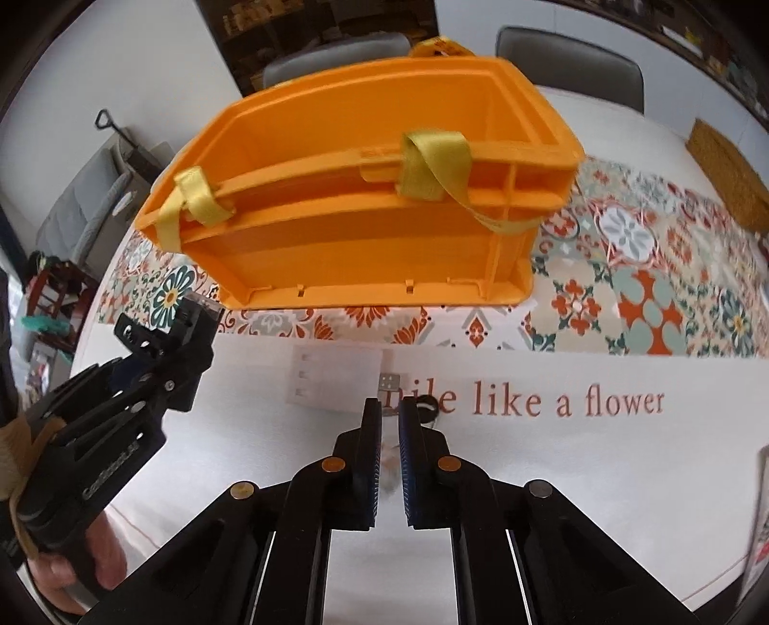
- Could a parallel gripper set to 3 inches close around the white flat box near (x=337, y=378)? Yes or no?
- yes
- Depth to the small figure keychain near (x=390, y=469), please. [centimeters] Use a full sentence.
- From where the picture was taken, the small figure keychain near (x=390, y=469) is about 19.7 centimeters away.
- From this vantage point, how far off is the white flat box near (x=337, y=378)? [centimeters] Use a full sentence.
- Seen from the camera, the white flat box near (x=337, y=378) lies at a depth of 21.5 centimeters.
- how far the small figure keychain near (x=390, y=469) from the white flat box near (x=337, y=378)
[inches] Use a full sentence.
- Taking depth into account, the small figure keychain near (x=390, y=469) and the white flat box near (x=337, y=378) are 3.1 inches apart.
